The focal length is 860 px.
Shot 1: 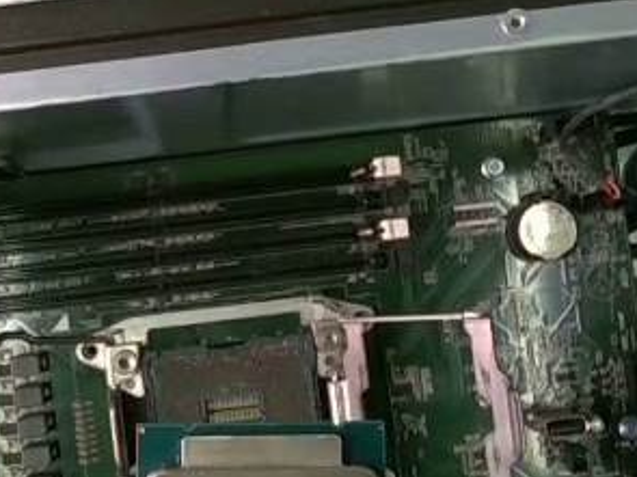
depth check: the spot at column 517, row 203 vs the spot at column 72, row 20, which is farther the spot at column 517, row 203
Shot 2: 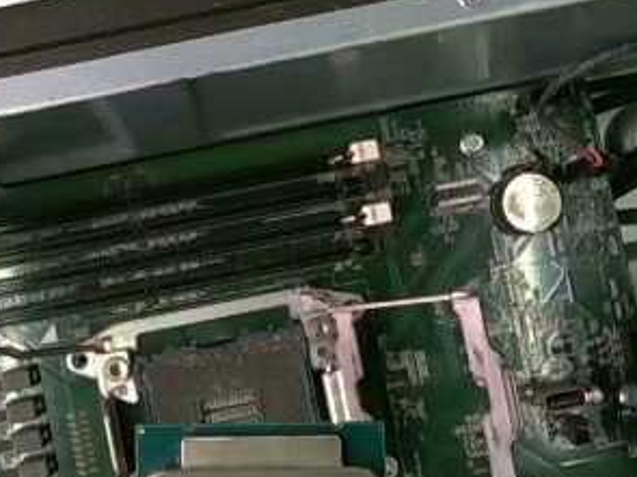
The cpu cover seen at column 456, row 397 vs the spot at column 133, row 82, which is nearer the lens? the spot at column 133, row 82
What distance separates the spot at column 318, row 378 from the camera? 0.290 metres
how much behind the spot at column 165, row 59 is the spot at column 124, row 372 0.140 metres
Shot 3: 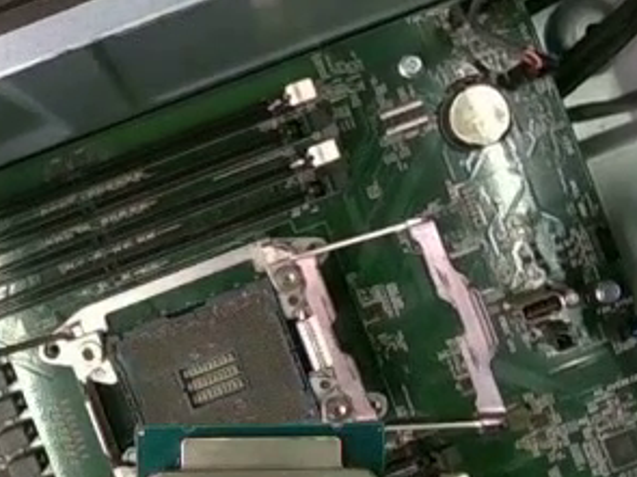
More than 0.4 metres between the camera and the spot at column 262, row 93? no
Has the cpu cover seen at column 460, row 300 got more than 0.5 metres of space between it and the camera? no
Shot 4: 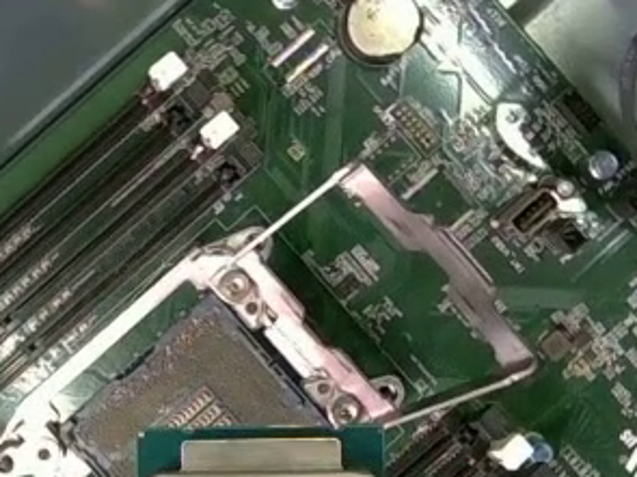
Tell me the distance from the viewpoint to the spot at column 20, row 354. 0.232 metres
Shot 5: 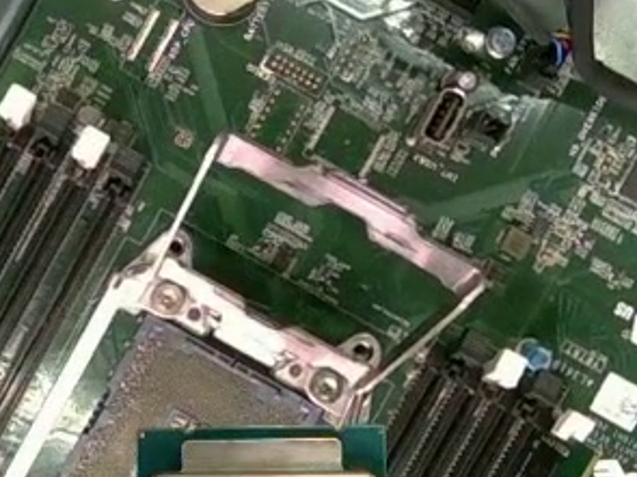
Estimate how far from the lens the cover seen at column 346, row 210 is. 0.225 metres
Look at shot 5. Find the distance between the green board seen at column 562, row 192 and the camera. 0.232 metres
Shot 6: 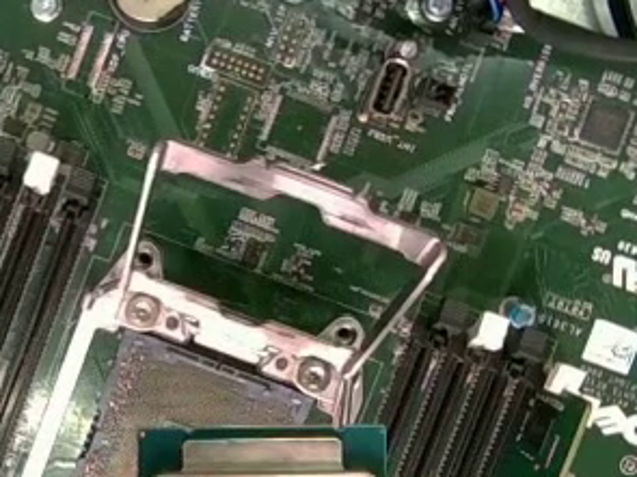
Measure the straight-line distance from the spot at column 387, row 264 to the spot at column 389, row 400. 0.035 metres
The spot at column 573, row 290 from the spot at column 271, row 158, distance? 0.086 metres
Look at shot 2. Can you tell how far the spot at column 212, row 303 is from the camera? 0.289 metres
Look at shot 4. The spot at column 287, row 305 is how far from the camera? 0.229 metres
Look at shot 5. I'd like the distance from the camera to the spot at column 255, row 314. 0.215 metres
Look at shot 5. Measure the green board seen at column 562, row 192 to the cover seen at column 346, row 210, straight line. 0.057 metres
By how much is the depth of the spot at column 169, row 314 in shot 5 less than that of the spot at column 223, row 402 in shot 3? 0.070 metres
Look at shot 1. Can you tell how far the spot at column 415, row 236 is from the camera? 0.302 metres
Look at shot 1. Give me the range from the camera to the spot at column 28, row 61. 0.145 metres
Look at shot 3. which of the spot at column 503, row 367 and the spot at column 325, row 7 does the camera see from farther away the spot at column 503, row 367
